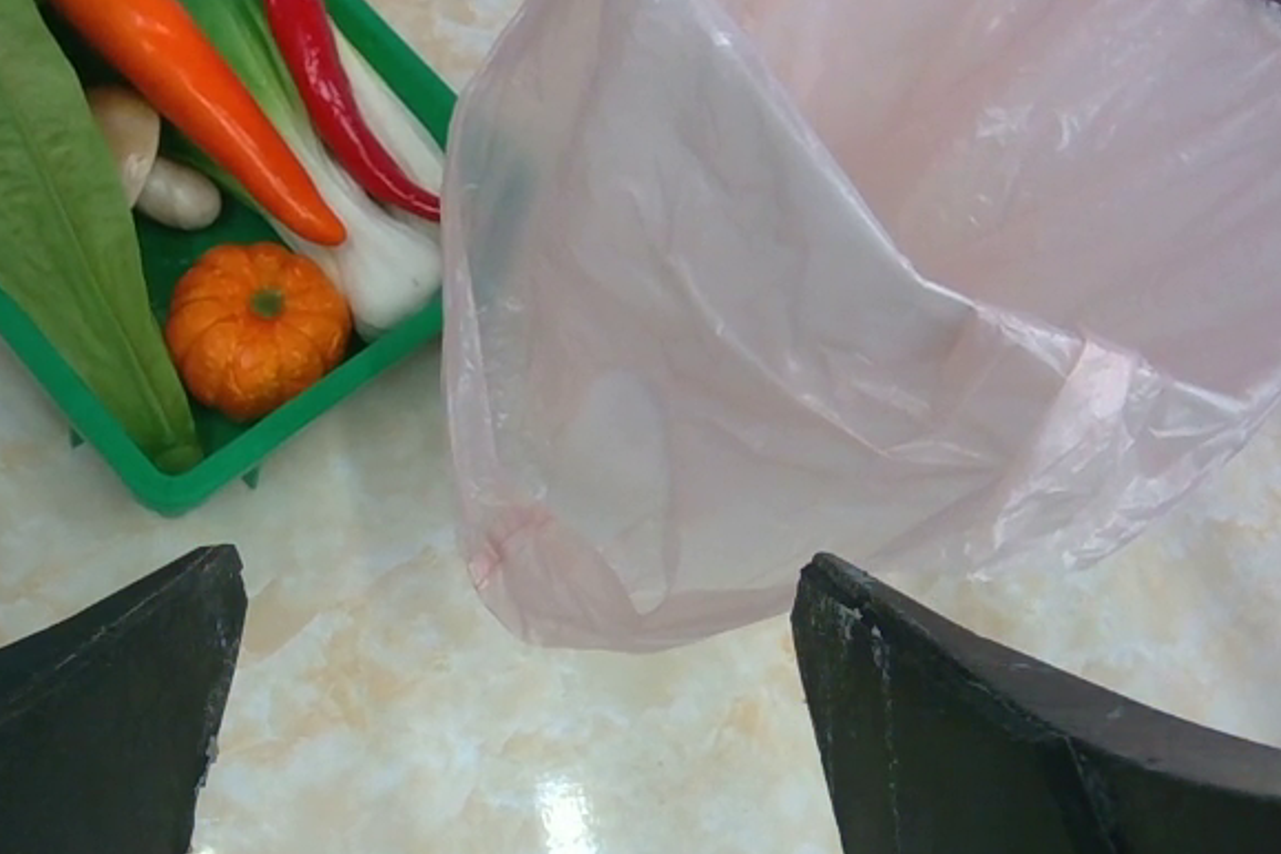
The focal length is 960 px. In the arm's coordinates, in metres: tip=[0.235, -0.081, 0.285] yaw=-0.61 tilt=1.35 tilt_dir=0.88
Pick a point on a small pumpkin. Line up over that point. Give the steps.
Small pumpkin: pixel (255, 310)
Where the gripper would land: (297, 797)
Error right in the image ≈ -0.042 m
Error up in the image ≈ 0.186 m
Image right, in the arm's axes = (cos(yaw), sin(yaw)) = (cos(-0.61), sin(-0.61)) = (0.820, -0.573)
Image up, in the arm's axes = (-sin(yaw), cos(yaw)) = (0.573, 0.820)
Move = error right × image right + error up × image up = -0.042 × (0.820, -0.573) + 0.186 × (0.573, 0.820) = (0.072, 0.177) m
Goal = tip + move = (0.235, -0.081) + (0.072, 0.177) = (0.307, 0.096) m
Length of the move = √(0.072² + 0.177²) = 0.191 m
Already lined up (within 0.02 m)? 0.191 ≥ 0.02, so no
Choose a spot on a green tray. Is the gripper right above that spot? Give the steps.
Green tray: pixel (235, 443)
Where the gripper would land: (297, 797)
Error right in the image ≈ -0.043 m
Error up in the image ≈ 0.120 m
Image right, in the arm's axes = (cos(yaw), sin(yaw)) = (cos(-0.61), sin(-0.61)) = (0.820, -0.573)
Image up, in the arm's axes = (-sin(yaw), cos(yaw)) = (0.573, 0.820)
Move = error right × image right + error up × image up = -0.043 × (0.820, -0.573) + 0.120 × (0.573, 0.820) = (0.033, 0.123) m
Goal = tip + move = (0.235, -0.081) + (0.033, 0.123) = (0.268, 0.042) m
Length of the move = √(0.033² + 0.123²) = 0.127 m
Lined up (within 0.02 m)? 0.127 ≥ 0.02, so no
